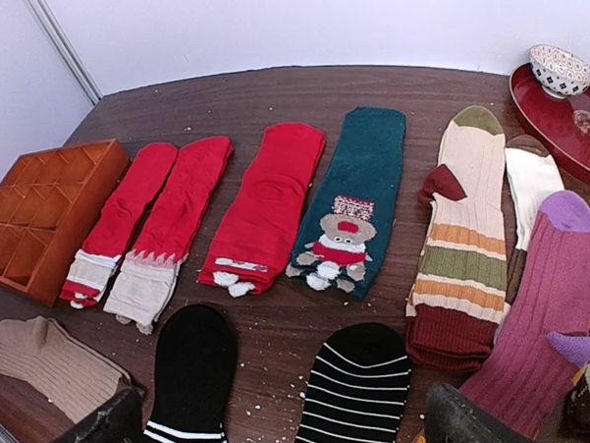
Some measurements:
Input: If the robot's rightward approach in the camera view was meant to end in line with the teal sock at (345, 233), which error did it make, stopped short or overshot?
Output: stopped short
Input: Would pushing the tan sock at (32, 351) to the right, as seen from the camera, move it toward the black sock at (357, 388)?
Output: yes
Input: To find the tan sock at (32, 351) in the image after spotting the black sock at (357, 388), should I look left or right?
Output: left
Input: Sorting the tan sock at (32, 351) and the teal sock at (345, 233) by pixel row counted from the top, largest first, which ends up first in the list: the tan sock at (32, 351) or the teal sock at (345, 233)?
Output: the tan sock
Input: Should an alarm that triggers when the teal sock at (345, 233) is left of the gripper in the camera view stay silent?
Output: yes
